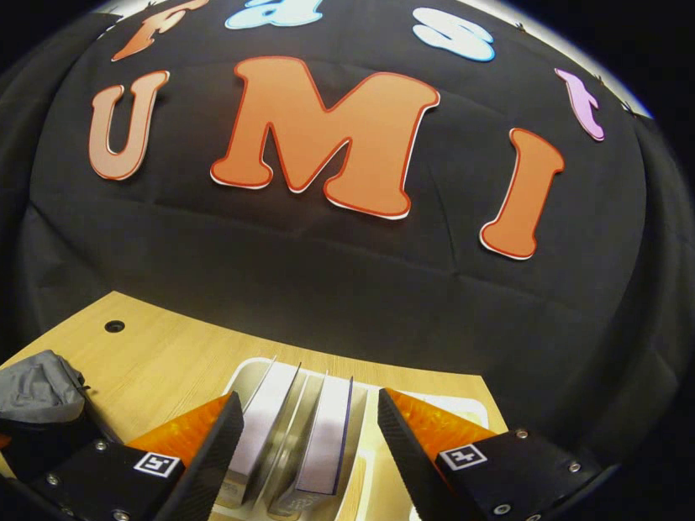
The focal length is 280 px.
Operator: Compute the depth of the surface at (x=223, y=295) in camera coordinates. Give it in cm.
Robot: 54.6 centimeters
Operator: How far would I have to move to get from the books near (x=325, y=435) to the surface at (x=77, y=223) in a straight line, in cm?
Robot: 86.2 centimeters
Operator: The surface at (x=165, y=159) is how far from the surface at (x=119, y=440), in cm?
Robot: 58.8 centimeters
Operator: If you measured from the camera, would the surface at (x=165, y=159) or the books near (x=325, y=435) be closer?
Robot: the books near (x=325, y=435)
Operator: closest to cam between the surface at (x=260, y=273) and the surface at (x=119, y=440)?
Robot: the surface at (x=119, y=440)
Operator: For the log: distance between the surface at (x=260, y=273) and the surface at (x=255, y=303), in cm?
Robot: 8.7 centimeters
